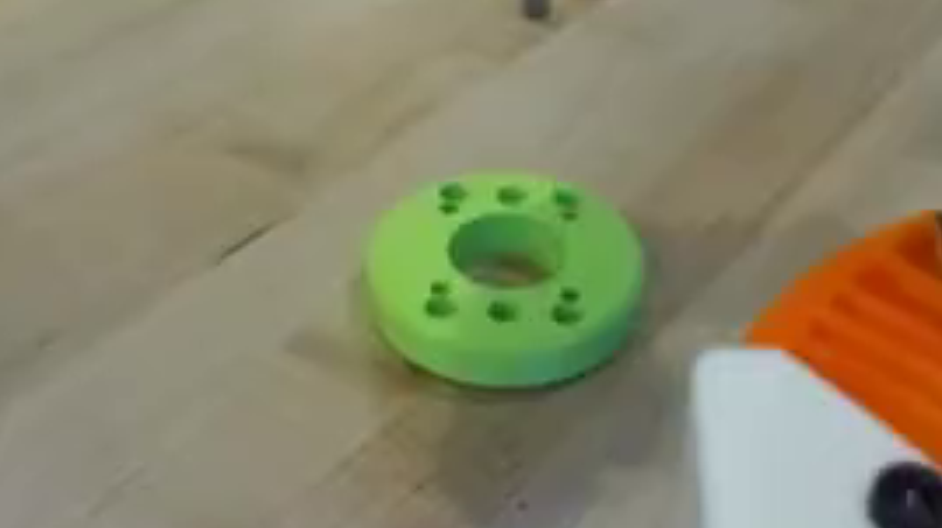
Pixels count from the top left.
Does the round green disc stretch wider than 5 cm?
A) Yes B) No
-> A)
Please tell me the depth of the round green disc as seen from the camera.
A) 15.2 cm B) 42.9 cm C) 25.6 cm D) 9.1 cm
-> B)
